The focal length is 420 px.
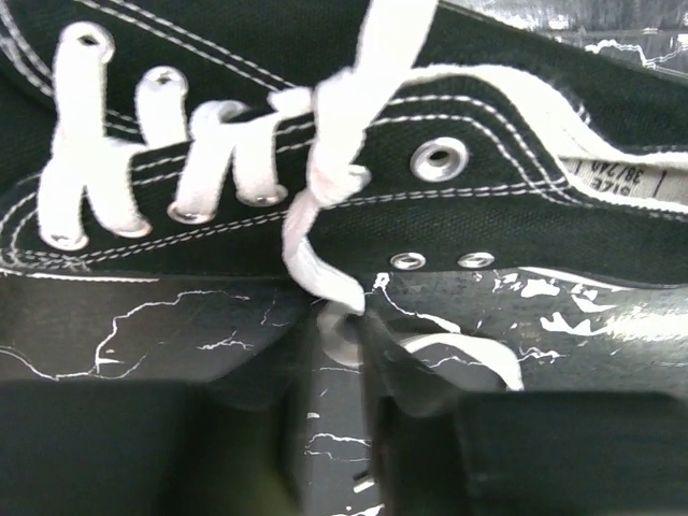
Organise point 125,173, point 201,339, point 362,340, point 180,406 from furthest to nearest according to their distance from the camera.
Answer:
point 201,339 → point 362,340 → point 125,173 → point 180,406

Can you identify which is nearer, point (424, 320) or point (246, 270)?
point (246, 270)

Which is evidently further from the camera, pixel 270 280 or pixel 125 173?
pixel 270 280

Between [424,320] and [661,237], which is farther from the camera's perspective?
[424,320]

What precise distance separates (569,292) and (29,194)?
171mm

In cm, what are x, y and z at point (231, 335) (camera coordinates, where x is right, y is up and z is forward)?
(-4.3, -2.8, 15.8)

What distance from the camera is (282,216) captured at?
0.096m

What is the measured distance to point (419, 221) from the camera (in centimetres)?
9.5

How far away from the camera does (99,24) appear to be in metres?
0.087

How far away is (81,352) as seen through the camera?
0.514 feet

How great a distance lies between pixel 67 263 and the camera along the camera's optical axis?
104 millimetres

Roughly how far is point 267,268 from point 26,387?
0.080 m

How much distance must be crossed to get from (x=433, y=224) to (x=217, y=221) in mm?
49

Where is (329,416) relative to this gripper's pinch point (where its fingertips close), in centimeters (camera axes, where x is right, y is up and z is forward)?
(-0.5, -4.6, 2.6)

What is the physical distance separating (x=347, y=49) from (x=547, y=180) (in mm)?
54

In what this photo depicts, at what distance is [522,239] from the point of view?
99 mm

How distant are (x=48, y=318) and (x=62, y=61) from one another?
4.05 inches

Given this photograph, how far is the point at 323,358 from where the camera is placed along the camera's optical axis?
0.164 m

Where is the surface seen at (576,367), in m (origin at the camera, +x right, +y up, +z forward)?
(0.097, -0.044, 0.174)

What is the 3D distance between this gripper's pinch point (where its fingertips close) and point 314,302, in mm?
12

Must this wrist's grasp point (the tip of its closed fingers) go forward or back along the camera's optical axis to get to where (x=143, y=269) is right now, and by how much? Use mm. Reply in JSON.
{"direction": "back", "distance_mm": 38}

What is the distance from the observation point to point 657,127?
86 millimetres

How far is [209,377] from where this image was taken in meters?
0.164

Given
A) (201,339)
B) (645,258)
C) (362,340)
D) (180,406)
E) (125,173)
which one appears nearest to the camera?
(180,406)

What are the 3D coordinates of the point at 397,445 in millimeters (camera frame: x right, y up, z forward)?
(6, -22, 50)

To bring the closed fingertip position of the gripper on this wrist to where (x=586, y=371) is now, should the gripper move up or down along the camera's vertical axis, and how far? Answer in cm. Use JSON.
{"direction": "down", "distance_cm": 2.7}
